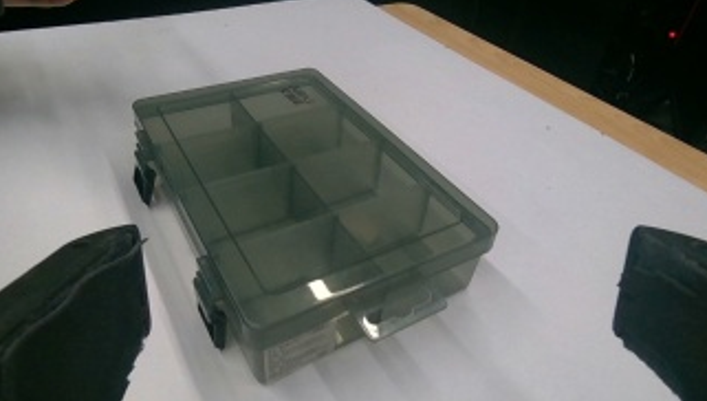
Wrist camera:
<question>Which is closer to the camera if you compare the spot at (241, 16) and the box seen at (307, 203)?</question>
<answer>The box seen at (307, 203).</answer>
<question>Which is closer to the camera if you compare the spot at (474, 117) and the spot at (514, 25)?</question>
<answer>The spot at (474, 117).</answer>
<question>Which is closer to the camera if you compare the spot at (683, 161) and the spot at (126, 27)?</question>
<answer>The spot at (683, 161).</answer>
<question>Which is closer to the camera if you compare the spot at (161, 45) and the spot at (265, 111)?</question>
<answer>The spot at (265, 111).</answer>
